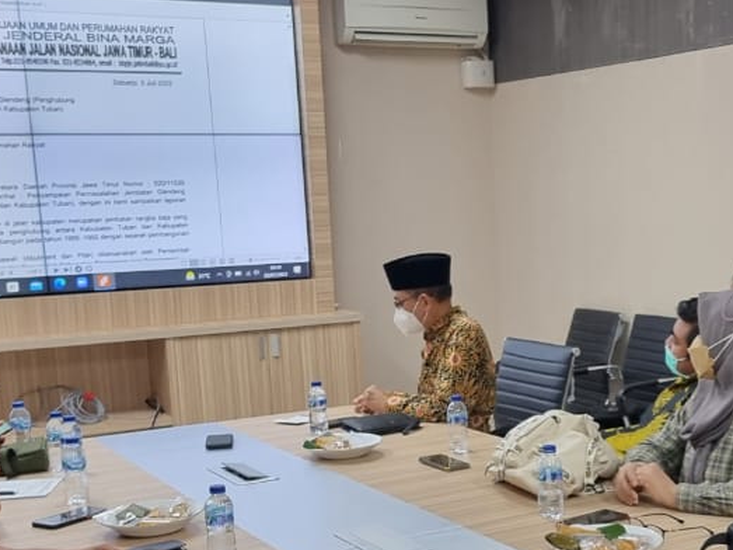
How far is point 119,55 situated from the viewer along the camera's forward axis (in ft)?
18.2

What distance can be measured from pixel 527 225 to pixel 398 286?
6.45ft

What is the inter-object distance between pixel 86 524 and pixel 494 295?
384cm

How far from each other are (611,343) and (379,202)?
1529 millimetres

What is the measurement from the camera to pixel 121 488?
338 centimetres

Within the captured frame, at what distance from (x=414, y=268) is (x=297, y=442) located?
0.88 metres

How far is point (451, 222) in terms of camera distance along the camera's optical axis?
6471 mm

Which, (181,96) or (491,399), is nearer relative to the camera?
(491,399)

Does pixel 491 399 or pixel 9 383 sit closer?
pixel 491 399

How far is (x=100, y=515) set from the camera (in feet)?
9.82

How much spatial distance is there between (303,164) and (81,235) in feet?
3.63

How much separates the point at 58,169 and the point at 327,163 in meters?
1.34

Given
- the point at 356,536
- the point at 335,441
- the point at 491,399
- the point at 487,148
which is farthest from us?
the point at 487,148

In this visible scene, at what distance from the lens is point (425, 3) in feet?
20.4

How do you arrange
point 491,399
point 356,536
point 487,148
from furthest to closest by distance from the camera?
point 487,148 > point 491,399 > point 356,536

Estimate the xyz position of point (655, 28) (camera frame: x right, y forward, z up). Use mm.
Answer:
(1324, 5300, 1119)

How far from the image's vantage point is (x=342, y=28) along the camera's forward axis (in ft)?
20.1

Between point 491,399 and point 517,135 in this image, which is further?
point 517,135

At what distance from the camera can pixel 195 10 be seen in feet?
18.5

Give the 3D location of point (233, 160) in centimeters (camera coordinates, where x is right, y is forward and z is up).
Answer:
(-61, 571, 53)

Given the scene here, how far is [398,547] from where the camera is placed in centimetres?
257

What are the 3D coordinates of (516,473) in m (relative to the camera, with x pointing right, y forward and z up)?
(0.39, 2.97, -0.52)

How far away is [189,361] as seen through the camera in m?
5.54
